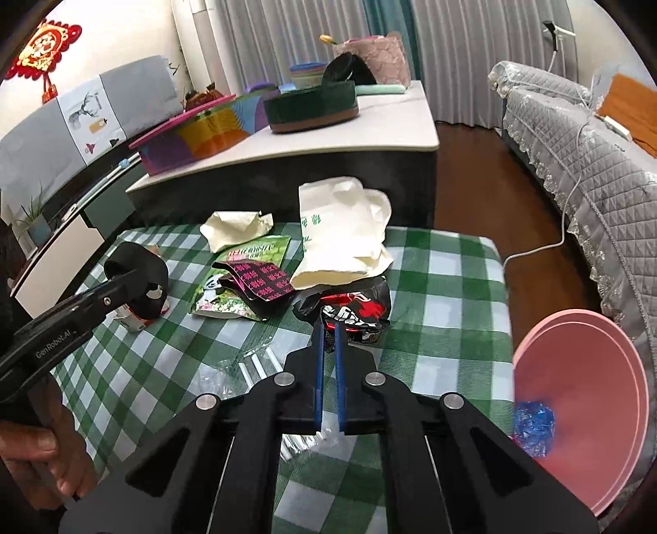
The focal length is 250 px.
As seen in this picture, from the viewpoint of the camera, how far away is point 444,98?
1.460m

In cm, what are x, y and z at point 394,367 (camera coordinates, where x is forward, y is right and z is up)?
(16.9, 4.8, -7.1)

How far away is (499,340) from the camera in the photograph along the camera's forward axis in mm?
160

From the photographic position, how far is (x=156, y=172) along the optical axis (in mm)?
386

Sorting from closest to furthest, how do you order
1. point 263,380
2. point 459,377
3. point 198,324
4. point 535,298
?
point 263,380
point 459,377
point 198,324
point 535,298

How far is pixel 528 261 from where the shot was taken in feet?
1.870

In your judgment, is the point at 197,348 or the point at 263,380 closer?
the point at 263,380

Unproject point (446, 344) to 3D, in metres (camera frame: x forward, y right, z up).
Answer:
(0.172, 0.090, -0.057)

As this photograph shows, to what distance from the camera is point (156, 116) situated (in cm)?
113.0

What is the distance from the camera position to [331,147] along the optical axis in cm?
23.5

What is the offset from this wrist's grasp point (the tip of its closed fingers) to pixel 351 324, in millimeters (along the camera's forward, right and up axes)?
(5, 11, 7)

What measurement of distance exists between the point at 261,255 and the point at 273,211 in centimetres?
7.2

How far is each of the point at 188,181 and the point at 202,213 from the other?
0.197 feet

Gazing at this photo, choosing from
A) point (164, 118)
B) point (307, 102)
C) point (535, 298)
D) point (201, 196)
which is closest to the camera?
point (307, 102)

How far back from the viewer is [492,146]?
120.8 cm

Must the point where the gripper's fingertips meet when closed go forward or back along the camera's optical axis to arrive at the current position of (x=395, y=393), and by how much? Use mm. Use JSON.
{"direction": "back", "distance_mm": 58}

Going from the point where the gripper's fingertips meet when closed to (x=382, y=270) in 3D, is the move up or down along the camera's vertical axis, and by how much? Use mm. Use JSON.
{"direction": "up", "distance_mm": 36}

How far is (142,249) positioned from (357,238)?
0.197 meters

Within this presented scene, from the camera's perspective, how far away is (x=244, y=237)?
30.1cm

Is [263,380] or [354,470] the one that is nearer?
[263,380]

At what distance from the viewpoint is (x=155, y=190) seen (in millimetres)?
367

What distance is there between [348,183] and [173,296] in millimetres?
248

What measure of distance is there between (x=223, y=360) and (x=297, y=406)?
0.156 meters

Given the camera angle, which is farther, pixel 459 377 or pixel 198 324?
pixel 198 324

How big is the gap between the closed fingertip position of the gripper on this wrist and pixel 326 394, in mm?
64

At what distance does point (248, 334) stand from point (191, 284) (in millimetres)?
126

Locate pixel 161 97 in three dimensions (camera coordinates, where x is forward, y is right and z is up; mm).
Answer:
(1098, -1111, 1146)
